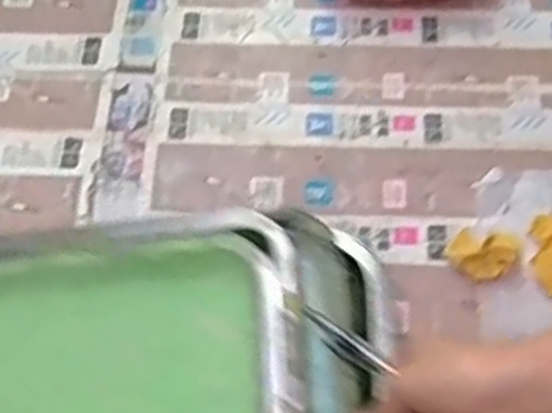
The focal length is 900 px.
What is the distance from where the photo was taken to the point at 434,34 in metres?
0.73

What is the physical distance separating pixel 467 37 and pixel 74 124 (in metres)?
0.32

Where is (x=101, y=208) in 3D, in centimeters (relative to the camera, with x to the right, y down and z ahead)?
(-12.6, 0.2, 65.5)

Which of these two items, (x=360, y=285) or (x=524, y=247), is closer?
(x=360, y=285)

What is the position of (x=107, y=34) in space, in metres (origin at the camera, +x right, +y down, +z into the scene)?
(-0.136, -0.139, 0.742)

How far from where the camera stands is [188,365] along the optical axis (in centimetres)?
52.2

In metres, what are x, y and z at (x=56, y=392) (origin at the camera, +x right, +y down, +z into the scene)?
(-0.130, 0.111, 0.532)

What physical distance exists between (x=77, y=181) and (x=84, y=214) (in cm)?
3.1

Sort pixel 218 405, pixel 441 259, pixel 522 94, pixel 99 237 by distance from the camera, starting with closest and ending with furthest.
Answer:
pixel 218 405 < pixel 99 237 < pixel 441 259 < pixel 522 94

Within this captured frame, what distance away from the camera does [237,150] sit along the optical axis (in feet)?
2.21

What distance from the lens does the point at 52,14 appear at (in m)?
0.76

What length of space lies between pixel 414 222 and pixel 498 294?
0.259ft

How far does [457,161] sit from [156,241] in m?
0.24

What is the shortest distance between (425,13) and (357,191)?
185mm

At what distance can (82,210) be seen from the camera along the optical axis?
655 mm

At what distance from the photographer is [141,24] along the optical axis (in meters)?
0.74

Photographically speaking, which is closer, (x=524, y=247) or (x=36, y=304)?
(x=36, y=304)

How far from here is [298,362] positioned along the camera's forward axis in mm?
510

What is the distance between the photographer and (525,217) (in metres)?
0.64

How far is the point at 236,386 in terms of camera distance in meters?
0.51

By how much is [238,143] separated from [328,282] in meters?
0.18

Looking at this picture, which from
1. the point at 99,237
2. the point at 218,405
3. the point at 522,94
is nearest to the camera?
the point at 218,405

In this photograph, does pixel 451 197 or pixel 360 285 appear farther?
pixel 451 197
